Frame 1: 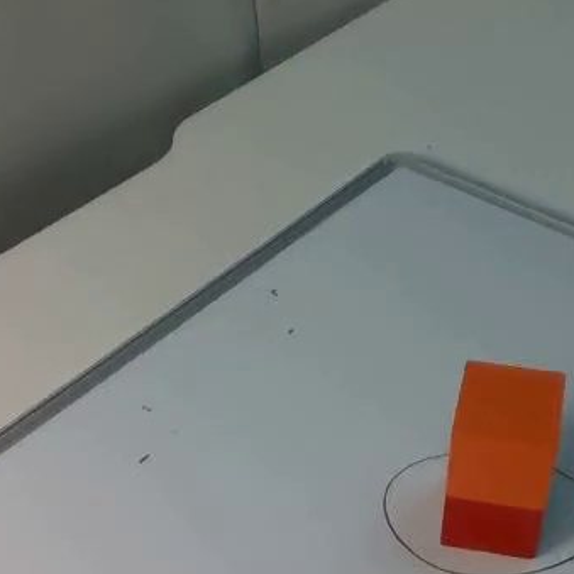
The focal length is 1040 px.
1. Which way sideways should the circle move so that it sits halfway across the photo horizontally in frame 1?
left
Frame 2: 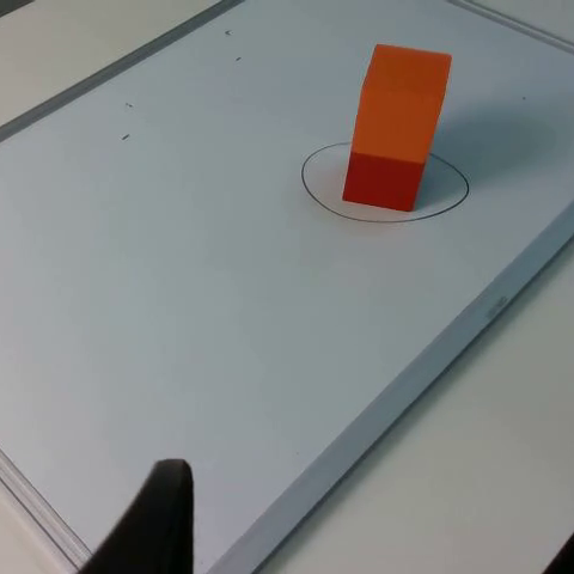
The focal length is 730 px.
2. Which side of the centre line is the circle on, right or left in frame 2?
right
